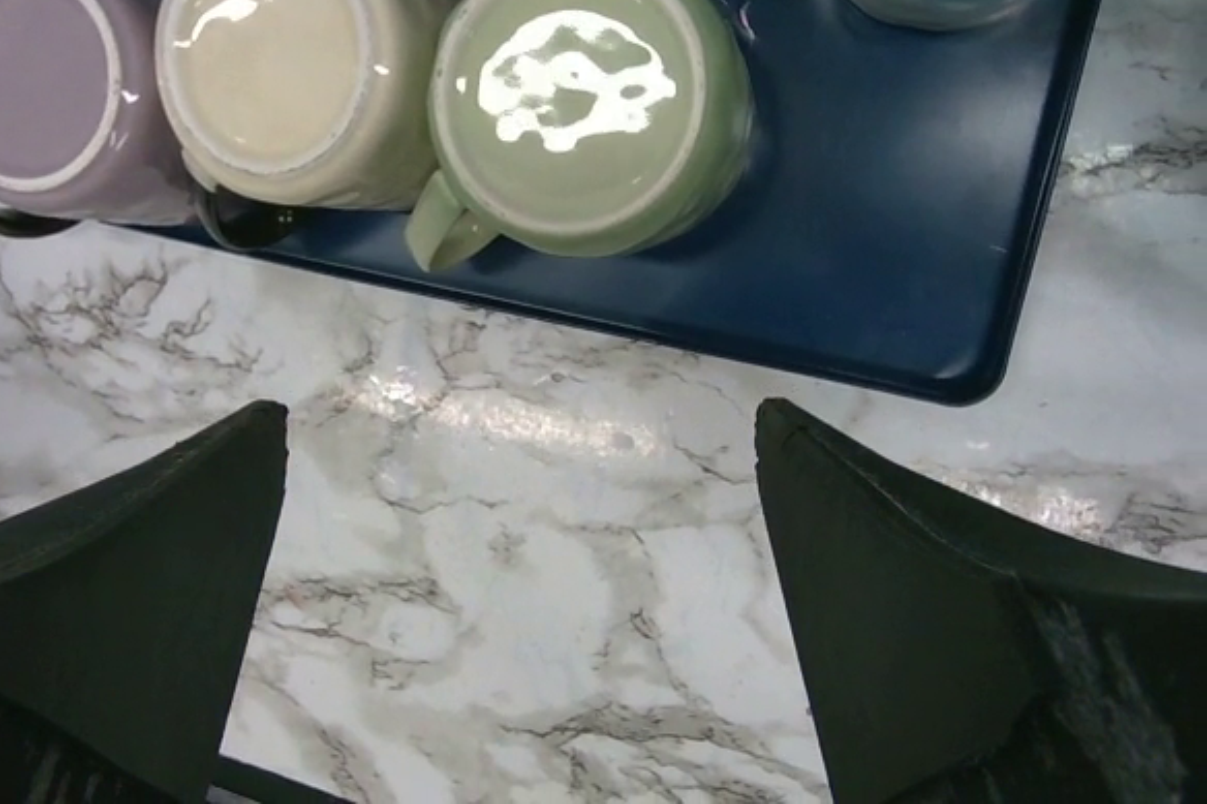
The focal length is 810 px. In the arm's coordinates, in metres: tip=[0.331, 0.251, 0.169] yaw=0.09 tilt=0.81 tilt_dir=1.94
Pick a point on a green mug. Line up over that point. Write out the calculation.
Green mug: pixel (587, 91)
Where the gripper would land: (652, 326)
Error right in the picture ≈ -0.002 m
Error up in the picture ≈ 0.069 m
Picture right, in the arm's axes = (cos(yaw), sin(yaw)) = (cos(0.09), sin(0.09)) = (0.996, 0.090)
Picture up, in the arm's axes = (-sin(yaw), cos(yaw)) = (-0.090, 0.996)
Move = error right × picture right + error up × picture up = -0.002 × (0.996, 0.090) + 0.069 × (-0.090, 0.996) = (-0.008, 0.069) m
New position = tip + move = (0.331, 0.251) + (-0.008, 0.069) = (0.323, 0.320) m
Distance to move = √((-0.008)² + 0.069²) = 0.069 m
Lined up before the move (within 0.02 m)? 0.069 ≥ 0.02, so no
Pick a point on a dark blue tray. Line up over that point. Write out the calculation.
Dark blue tray: pixel (918, 226)
Where the gripper would land: (652, 326)
Error right in the picture ≈ 0.089 m
Error up in the picture ≈ 0.035 m
Picture right, in the arm's axes = (cos(yaw), sin(yaw)) = (cos(0.09), sin(0.09)) = (0.996, 0.090)
Picture up, in the arm's axes = (-sin(yaw), cos(yaw)) = (-0.090, 0.996)
Move = error right × picture right + error up × picture up = 0.089 × (0.996, 0.090) + 0.035 × (-0.090, 0.996) = (0.085, 0.043) m
New position = tip + move = (0.331, 0.251) + (0.085, 0.043) = (0.416, 0.294) m
Distance to move = √(0.085² + 0.043²) = 0.095 m
Lined up before the move (within 0.02 m)? 0.095 ≥ 0.02, so no
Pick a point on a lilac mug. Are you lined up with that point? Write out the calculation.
Lilac mug: pixel (40, 81)
Where the gripper would land: (652, 326)
Error right in the picture ≈ -0.176 m
Error up in the picture ≈ 0.083 m
Picture right, in the arm's axes = (cos(yaw), sin(yaw)) = (cos(0.09), sin(0.09)) = (0.996, 0.090)
Picture up, in the arm's axes = (-sin(yaw), cos(yaw)) = (-0.090, 0.996)
Move = error right × picture right + error up × picture up = -0.176 × (0.996, 0.090) + 0.083 × (-0.090, 0.996) = (-0.183, 0.067) m
New position = tip + move = (0.331, 0.251) + (-0.183, 0.067) = (0.148, 0.318) m
Distance to move = √((-0.183)² + 0.067²) = 0.195 m
Lined up (within 0.02 m)? 0.195 ≥ 0.02, so no
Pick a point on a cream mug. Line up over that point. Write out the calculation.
Cream mug: pixel (298, 60)
Where the gripper would land: (652, 326)
Error right in the picture ≈ -0.086 m
Error up in the picture ≈ 0.083 m
Picture right, in the arm's axes = (cos(yaw), sin(yaw)) = (cos(0.09), sin(0.09)) = (0.996, 0.090)
Picture up, in the arm's axes = (-sin(yaw), cos(yaw)) = (-0.090, 0.996)
Move = error right × picture right + error up × picture up = -0.086 × (0.996, 0.090) + 0.083 × (-0.090, 0.996) = (-0.093, 0.075) m
New position = tip + move = (0.331, 0.251) + (-0.093, 0.075) = (0.238, 0.326) m
Distance to move = √((-0.093)² + 0.075²) = 0.119 m
Lined up before the move (within 0.02 m)? 0.119 ≥ 0.02, so no
